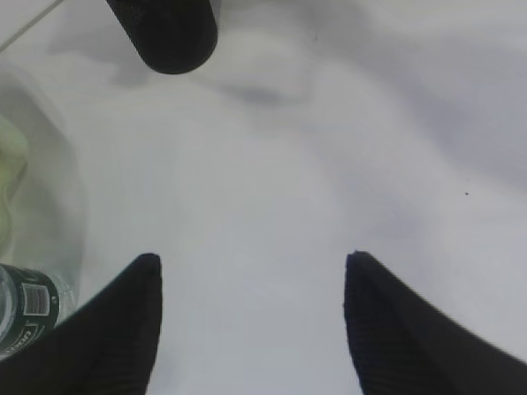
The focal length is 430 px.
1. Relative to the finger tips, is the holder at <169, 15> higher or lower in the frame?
Higher.
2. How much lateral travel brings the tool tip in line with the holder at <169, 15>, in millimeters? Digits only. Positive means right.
-61
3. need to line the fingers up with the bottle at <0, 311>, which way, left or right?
left
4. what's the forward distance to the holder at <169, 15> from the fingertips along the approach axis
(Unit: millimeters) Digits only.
251
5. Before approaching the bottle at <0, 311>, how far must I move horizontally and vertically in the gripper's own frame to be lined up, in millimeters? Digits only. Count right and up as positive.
-147, -100
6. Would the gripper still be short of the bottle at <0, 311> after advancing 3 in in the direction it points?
Yep.
